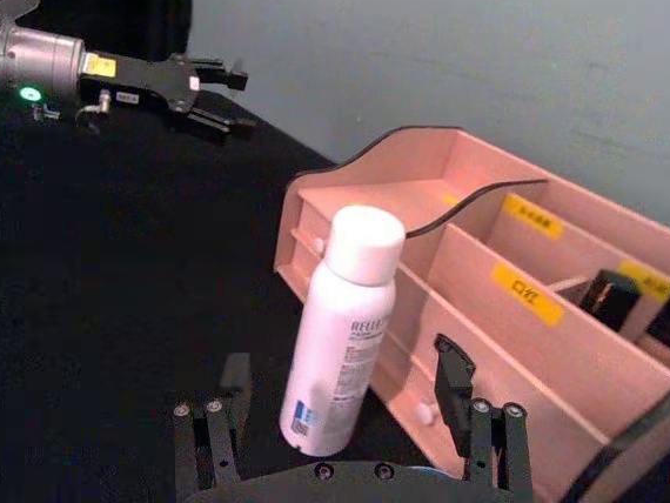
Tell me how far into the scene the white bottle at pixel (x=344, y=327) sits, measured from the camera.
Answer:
It's roughly 22.1 centimetres from the lens.
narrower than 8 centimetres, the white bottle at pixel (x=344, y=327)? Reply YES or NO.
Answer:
YES
